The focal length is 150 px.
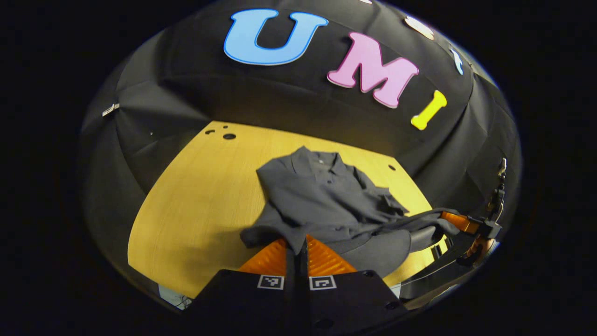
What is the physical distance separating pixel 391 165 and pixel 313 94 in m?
0.609

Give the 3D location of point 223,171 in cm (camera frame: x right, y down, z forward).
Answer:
(-20.9, -0.1, 38.5)

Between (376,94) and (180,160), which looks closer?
(180,160)

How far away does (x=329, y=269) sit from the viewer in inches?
3.15

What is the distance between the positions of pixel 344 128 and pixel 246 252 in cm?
65.9

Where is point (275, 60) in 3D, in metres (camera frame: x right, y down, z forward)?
(-0.073, -0.421, 0.364)

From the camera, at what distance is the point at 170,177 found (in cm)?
30.1

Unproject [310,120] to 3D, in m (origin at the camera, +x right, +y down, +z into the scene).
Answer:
(0.056, -0.253, 0.621)

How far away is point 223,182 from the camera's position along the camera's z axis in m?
0.354

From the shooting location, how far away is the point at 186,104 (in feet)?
1.502

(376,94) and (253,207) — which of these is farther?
(376,94)

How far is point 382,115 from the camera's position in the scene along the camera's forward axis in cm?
56.4

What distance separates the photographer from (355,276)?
0.063 m

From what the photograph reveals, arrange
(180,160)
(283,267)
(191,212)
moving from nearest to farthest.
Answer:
(283,267) < (191,212) < (180,160)

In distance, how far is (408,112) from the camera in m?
0.528

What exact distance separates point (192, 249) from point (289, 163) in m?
0.380

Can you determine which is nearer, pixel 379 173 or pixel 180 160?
pixel 180 160

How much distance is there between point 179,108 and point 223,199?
0.539m

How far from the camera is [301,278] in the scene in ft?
0.231

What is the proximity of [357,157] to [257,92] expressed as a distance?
0.547 meters

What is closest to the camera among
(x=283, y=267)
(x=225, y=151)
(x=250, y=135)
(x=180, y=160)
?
(x=283, y=267)

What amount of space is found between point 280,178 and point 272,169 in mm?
55

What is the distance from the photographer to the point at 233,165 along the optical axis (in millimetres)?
414
